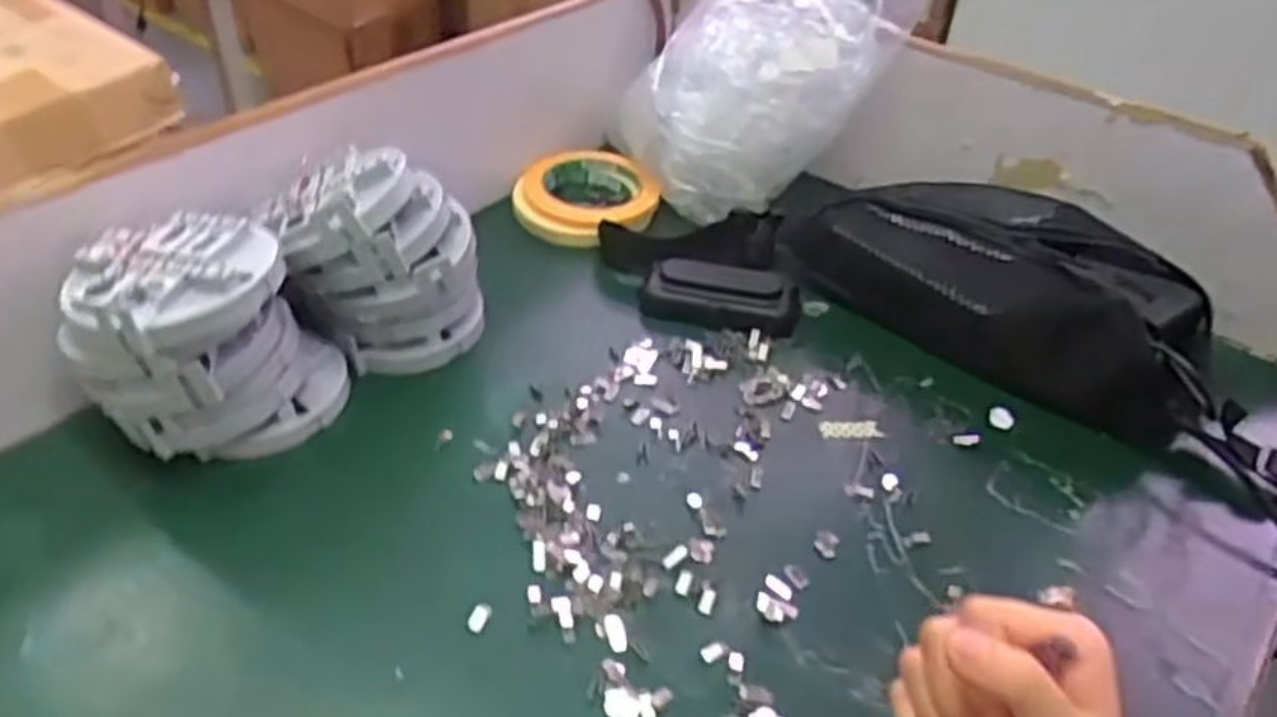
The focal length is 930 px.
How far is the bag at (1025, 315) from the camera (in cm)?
61.8
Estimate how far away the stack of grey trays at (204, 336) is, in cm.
50.8
